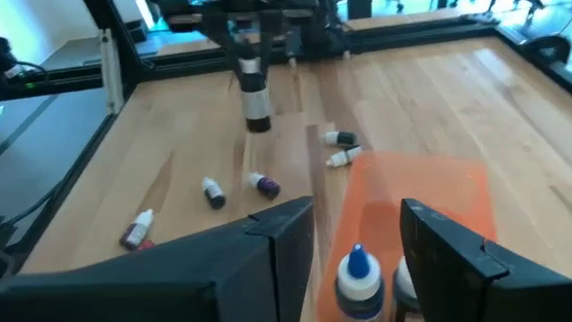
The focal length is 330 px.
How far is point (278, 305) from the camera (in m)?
0.06
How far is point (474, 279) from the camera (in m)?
0.06
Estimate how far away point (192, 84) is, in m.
0.61
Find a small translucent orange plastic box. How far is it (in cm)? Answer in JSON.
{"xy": [392, 177], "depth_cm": 35.6}
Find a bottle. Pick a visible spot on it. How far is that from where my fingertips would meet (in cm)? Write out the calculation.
Where the fingertips would meet: at (363, 210), depth ~ 10.9 cm
Bottle: at (358, 281), depth ~ 20.4 cm
Forward = object depth - fingertip depth = 20.4 - 10.9 = 9.5 cm
Right of the fingertips ~ 0.7 cm
Down from the fingertips ~ 5.9 cm
Total distance = sqrt(forward**2 + right**2 + down**2) = sqrt(9.5**2 + 0.7**2 + 5.9**2) = 11.2 cm
